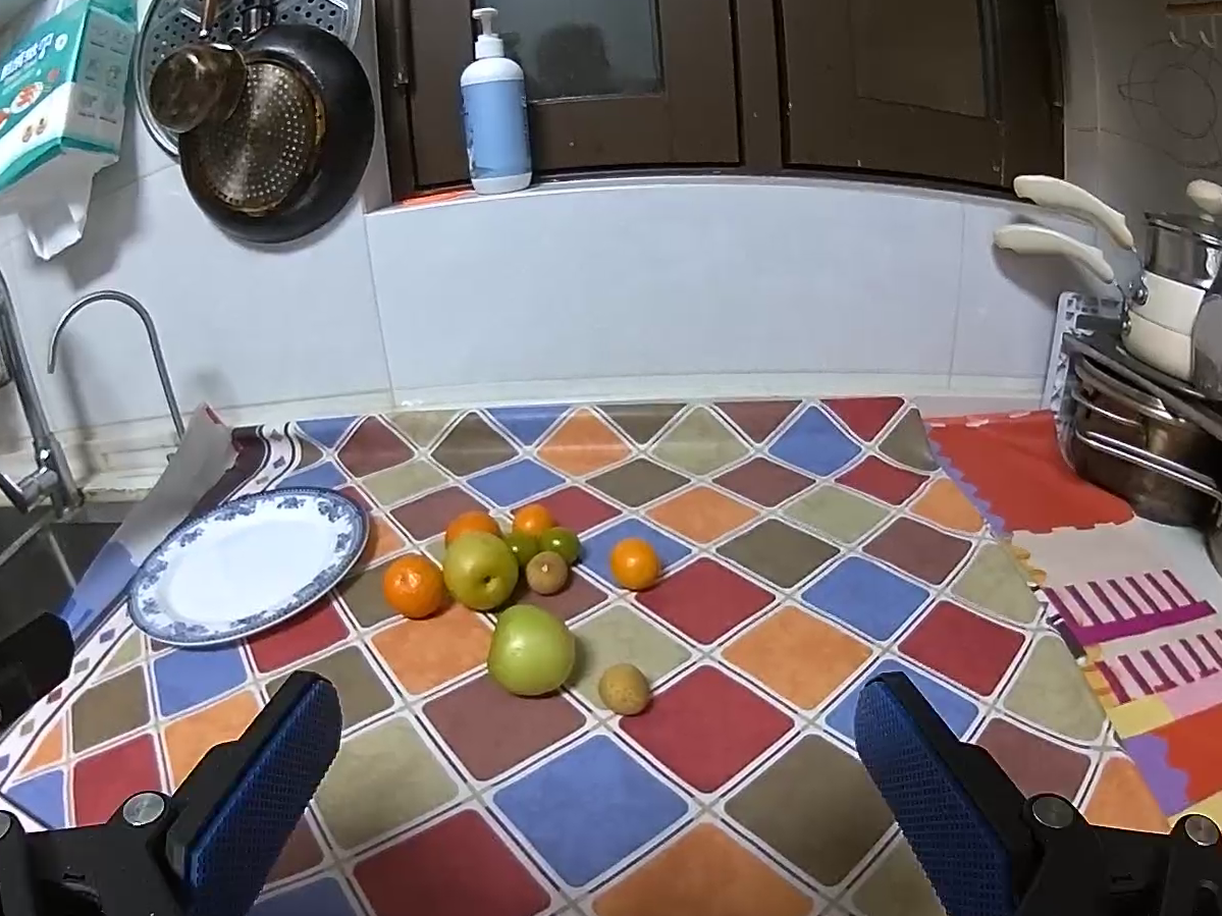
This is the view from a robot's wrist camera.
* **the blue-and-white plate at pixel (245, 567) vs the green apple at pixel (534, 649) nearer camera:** The green apple
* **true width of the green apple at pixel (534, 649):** 4 cm
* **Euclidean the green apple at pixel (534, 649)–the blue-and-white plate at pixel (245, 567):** 29 cm
